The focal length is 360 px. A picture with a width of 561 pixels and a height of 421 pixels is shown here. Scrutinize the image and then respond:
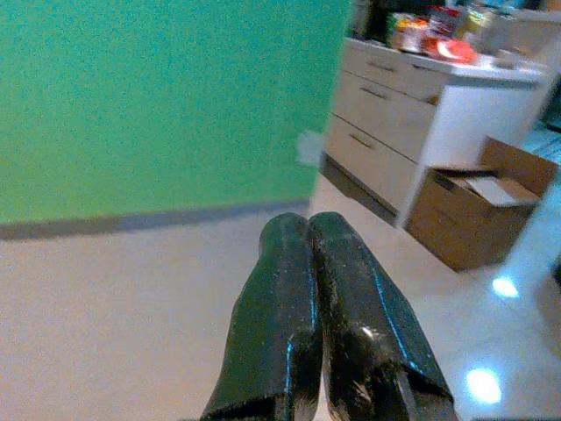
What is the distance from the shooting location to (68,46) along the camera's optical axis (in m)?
0.308

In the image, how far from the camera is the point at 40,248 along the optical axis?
39.4 centimetres

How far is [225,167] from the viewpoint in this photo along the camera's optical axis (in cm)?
42.5

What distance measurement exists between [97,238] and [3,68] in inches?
7.52

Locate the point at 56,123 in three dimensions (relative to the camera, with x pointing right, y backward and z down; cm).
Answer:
(-21.3, -33.4, -8.1)

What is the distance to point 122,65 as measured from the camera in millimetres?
330

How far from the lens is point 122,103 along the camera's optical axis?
0.346 metres

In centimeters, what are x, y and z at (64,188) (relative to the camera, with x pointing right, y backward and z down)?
(-22.6, -36.7, -2.1)

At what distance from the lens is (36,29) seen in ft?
0.968

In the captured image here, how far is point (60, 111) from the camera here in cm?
33.0

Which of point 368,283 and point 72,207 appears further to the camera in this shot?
point 72,207

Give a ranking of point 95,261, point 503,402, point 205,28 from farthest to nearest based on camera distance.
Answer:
point 503,402 > point 95,261 > point 205,28

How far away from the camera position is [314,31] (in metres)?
0.380

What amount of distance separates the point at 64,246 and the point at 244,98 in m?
0.263

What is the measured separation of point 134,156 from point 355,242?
1.158 feet

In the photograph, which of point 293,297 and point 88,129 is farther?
point 88,129

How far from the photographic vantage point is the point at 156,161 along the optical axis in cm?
38.9

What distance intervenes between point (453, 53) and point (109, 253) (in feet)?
4.317

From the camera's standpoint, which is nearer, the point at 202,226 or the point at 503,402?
the point at 202,226

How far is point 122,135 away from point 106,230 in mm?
119

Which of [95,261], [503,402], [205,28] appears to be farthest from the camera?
[503,402]

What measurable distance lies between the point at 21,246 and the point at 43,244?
21 millimetres

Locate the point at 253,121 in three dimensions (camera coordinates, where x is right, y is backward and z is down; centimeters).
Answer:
(-3.1, -40.7, -10.0)
